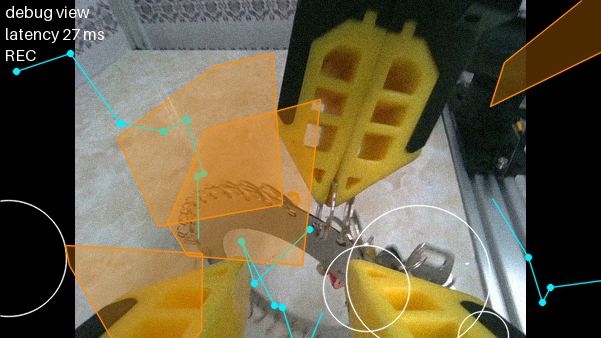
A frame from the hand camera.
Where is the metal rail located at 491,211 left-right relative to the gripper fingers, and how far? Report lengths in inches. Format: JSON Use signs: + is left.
{"left_in": -8}
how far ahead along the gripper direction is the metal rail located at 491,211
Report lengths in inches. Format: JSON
{"answer_in": 7}
